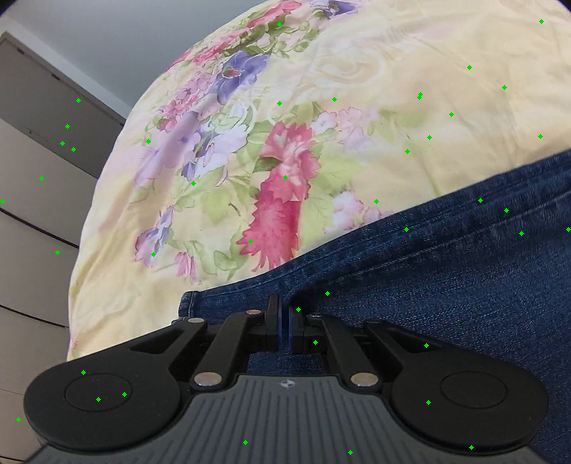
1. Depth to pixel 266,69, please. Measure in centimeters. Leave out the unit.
27.3
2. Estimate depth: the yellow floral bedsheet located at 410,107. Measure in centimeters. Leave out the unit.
15.1
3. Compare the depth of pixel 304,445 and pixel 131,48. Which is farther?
pixel 131,48
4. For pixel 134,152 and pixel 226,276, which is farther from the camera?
pixel 134,152
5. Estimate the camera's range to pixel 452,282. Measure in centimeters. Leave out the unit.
10.2
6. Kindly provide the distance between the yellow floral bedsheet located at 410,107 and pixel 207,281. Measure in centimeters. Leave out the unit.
19.2
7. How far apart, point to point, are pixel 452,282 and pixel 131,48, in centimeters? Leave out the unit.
229.7
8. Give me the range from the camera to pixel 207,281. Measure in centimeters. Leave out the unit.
19.3
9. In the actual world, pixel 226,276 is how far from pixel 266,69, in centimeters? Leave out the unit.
24.6
